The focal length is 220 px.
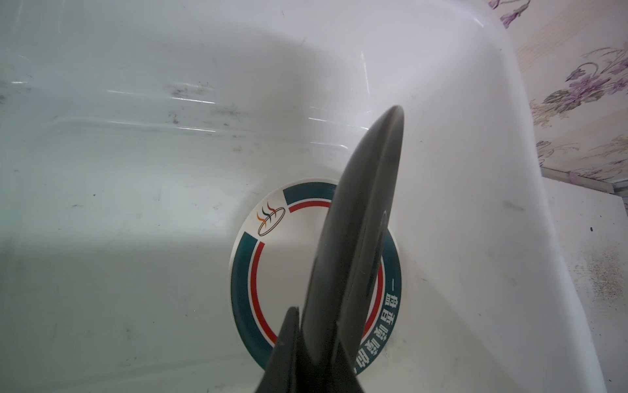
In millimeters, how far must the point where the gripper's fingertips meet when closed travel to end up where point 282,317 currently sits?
128

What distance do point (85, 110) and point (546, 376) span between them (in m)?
0.393

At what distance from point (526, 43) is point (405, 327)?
11.98 inches

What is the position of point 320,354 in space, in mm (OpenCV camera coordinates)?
(3, 47, 69)

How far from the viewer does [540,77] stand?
263mm

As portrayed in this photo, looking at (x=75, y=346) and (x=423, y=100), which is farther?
(x=423, y=100)

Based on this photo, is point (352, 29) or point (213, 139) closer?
point (352, 29)

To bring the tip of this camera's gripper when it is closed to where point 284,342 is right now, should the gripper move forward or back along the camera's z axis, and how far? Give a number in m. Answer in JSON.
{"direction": "back", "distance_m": 0.022}

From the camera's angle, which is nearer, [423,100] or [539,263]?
[539,263]

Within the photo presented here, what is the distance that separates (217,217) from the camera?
8.33 inches

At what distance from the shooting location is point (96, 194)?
18.8 centimetres

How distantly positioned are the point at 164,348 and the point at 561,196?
0.634 m

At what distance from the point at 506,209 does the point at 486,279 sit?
5.3 cm

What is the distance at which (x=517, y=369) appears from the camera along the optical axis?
0.148 meters

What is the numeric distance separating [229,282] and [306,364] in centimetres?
15.2

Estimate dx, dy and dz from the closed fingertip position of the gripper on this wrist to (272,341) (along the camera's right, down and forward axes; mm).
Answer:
(-33, 72, 99)

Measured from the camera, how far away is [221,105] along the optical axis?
23.0 centimetres

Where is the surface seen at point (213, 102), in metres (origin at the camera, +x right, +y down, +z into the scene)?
(-0.100, -0.088, 0.227)

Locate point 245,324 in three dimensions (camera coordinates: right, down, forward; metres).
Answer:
(-0.055, 0.104, 0.188)

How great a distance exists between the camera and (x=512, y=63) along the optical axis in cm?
16.6

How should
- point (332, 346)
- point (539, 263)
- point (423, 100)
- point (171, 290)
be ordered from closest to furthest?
point (332, 346) < point (539, 263) < point (171, 290) < point (423, 100)

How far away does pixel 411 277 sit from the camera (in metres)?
0.236

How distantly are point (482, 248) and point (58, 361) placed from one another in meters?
0.329

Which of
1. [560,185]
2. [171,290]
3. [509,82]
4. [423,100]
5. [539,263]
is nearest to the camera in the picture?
[539,263]

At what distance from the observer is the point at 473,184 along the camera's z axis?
0.181 m

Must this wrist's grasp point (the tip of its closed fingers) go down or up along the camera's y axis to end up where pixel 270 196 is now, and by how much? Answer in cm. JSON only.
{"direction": "up", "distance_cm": 4.8}

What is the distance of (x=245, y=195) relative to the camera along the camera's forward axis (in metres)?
0.224
